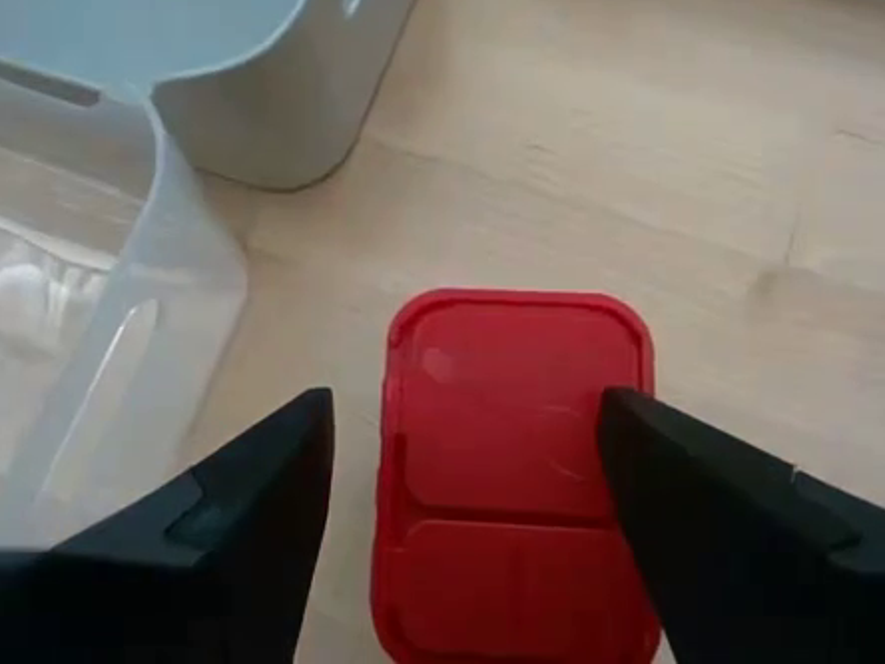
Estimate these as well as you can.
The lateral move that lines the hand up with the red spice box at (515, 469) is 8 millimeters right.
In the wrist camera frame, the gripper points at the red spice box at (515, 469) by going down.
